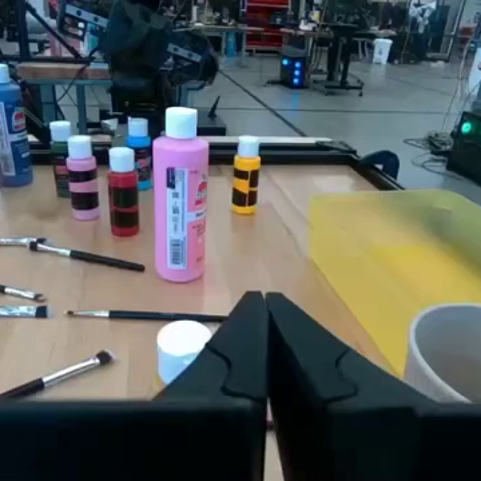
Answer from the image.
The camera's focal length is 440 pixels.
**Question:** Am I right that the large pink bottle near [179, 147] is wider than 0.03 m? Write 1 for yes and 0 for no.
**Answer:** 1

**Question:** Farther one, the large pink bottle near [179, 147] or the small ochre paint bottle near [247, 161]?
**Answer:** small ochre paint bottle

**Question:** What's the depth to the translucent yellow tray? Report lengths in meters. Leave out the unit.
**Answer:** 0.508

